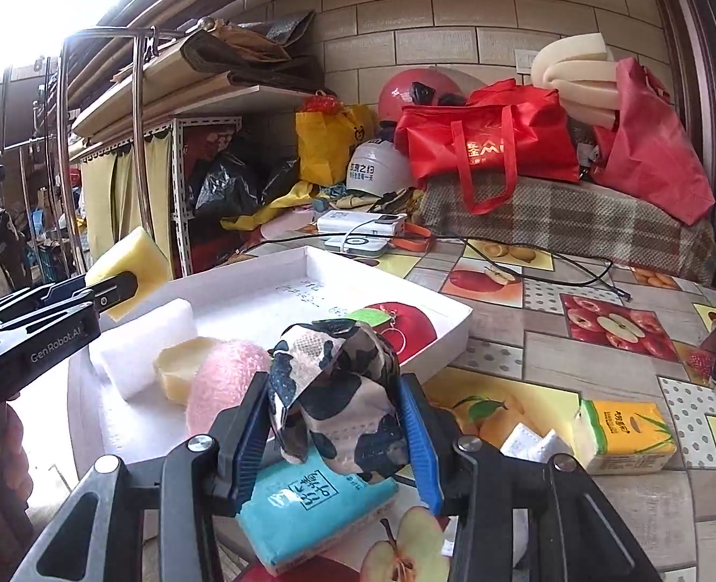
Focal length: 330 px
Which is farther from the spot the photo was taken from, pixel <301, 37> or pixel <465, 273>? The farther one is pixel <301, 37>.
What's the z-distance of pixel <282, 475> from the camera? It's 14 centimetres away.
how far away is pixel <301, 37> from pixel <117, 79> My estimate is 67 centimetres.
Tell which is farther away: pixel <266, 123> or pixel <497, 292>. It's pixel <266, 123>.
